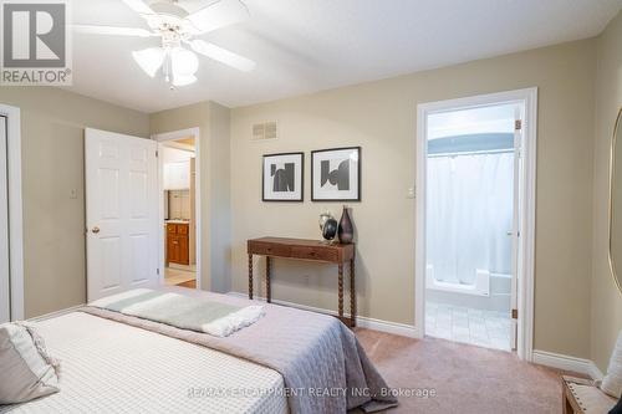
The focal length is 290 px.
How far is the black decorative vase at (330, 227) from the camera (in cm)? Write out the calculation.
Edges: (332, 217), (328, 240)
Real size ≈ 23.2 cm
Size in pixels = √((332 − 328)² + (240 − 217)²) = 23 px
Depth = focal length × real size / size in pixels = 290 × 23.2 / 23 = 292.5 cm
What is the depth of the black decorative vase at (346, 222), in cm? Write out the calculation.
Edges: (345, 205), (345, 244)
Real size ≈ 38.3 cm
Size in pixels = 244 − 205 = 39 px
Depth = focal length × real size / size in pixels = 290 × 38.3 / 39 = 284.8 cm
